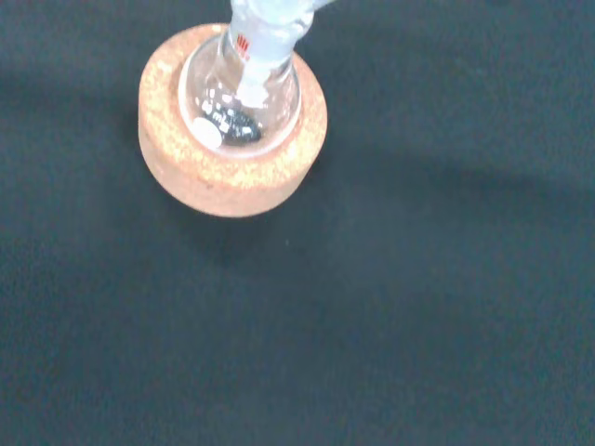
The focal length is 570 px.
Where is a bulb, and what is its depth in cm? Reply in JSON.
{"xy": [238, 90], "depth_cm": 21.6}
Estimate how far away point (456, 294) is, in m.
0.266
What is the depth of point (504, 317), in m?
0.269
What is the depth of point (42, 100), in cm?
24.5
